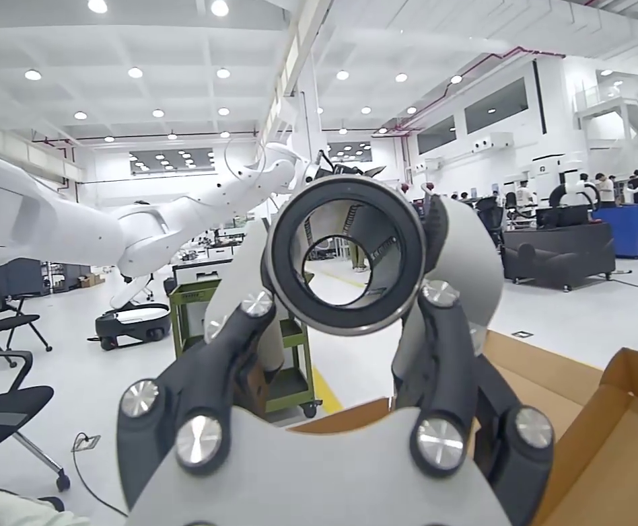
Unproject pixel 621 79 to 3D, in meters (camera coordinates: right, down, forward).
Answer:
(5.253, -3.132, 4.706)

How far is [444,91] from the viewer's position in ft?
20.770

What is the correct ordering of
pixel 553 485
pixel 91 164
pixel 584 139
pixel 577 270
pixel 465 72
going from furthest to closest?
pixel 91 164
pixel 465 72
pixel 584 139
pixel 577 270
pixel 553 485

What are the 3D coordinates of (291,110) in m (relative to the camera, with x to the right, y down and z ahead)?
(-0.523, -2.557, 5.165)

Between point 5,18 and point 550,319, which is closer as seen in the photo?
point 550,319

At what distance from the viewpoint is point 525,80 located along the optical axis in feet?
17.545

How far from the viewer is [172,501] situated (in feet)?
0.187

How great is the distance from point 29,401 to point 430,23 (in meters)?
5.176

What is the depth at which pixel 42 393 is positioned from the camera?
1.291 m

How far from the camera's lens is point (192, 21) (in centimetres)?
379.4

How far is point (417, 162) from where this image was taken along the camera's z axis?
22.839 ft

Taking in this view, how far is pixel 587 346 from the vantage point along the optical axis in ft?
6.641

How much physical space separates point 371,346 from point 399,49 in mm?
4714

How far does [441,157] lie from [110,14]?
6140mm

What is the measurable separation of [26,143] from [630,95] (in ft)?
36.555

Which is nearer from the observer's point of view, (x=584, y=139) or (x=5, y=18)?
(x=5, y=18)

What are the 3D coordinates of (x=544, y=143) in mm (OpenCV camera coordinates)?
(3990, -2097, 5249)

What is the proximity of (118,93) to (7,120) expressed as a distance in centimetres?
217.7

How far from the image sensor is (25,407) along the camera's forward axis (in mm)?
1179

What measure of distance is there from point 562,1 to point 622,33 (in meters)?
1.196

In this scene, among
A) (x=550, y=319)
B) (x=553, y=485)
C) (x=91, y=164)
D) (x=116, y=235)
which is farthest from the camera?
(x=91, y=164)

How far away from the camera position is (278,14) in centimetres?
399.0

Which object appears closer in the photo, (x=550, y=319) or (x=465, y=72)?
(x=550, y=319)
